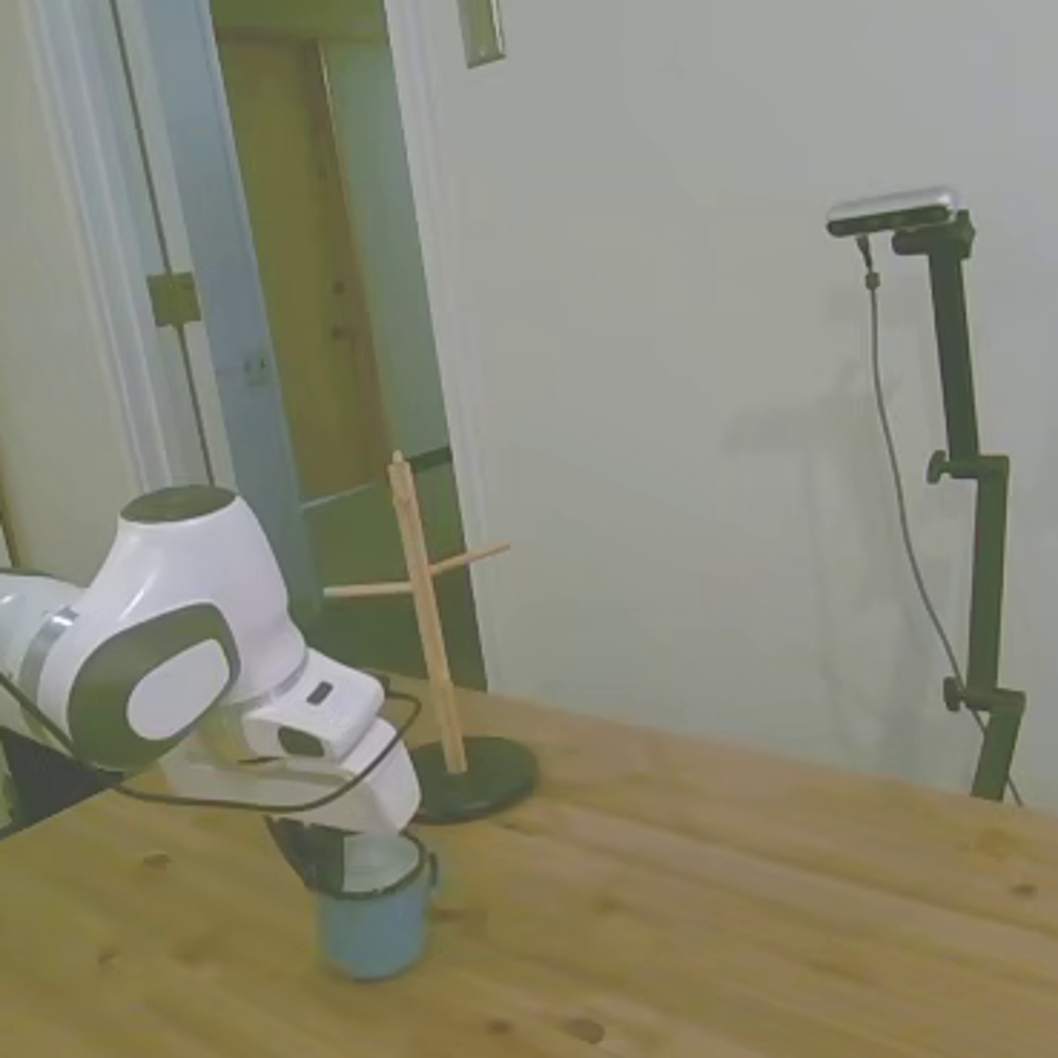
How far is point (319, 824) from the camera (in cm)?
80.2
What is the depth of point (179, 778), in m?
0.825
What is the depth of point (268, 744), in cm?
72.8
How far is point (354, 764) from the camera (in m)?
0.727
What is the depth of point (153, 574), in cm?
65.2
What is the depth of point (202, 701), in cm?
65.9
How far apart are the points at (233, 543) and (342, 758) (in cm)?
15.8
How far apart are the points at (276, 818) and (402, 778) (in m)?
0.123
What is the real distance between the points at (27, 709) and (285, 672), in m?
0.155
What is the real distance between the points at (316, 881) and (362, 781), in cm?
15.6
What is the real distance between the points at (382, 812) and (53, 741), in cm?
21.5
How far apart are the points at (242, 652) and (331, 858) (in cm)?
21.5
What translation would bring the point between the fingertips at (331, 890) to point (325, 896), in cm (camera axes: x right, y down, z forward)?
-0.2, 0.0, -1.4
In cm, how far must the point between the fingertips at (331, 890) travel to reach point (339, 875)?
1.9
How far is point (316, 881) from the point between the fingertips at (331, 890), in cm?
2.4
